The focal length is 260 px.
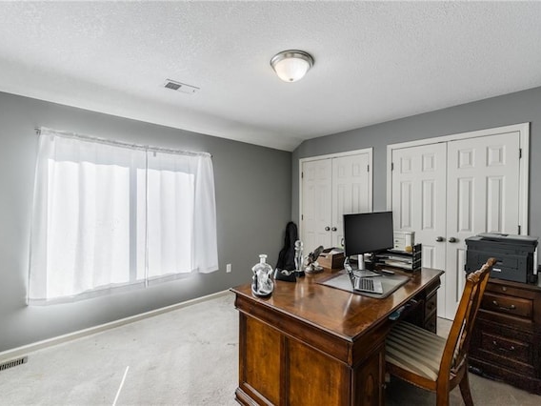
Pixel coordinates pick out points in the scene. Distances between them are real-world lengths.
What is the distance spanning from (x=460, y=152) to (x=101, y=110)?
3918mm

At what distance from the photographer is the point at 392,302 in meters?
1.46

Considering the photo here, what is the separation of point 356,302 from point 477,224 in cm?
220

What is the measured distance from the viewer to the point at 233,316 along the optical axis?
314cm

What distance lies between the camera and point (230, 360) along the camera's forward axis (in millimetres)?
2287

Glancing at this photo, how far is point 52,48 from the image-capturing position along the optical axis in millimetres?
1883

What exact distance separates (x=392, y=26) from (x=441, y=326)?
2.93 metres

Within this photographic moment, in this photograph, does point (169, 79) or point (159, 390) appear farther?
point (169, 79)

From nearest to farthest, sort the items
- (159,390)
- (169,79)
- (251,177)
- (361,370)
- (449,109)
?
(361,370), (159,390), (169,79), (449,109), (251,177)

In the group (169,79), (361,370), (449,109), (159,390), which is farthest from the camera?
(449,109)

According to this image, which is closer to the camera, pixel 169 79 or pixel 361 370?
pixel 361 370

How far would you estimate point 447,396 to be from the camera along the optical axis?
1.29 metres

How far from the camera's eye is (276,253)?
14.9 feet

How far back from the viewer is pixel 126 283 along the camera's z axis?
9.80ft

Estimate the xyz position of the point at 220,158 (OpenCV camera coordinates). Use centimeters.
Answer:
(-71, -64, 384)

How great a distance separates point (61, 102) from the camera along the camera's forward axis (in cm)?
261

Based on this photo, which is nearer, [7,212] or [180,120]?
[7,212]

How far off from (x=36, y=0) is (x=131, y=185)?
1.84m

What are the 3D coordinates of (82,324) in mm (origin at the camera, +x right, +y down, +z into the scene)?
(-1908, 1236, 2749)

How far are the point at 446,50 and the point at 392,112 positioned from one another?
1326 millimetres

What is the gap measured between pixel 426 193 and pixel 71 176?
3.84m

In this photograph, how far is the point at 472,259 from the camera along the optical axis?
84.1 inches

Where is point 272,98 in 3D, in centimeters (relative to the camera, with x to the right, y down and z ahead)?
(3, -110, 279)
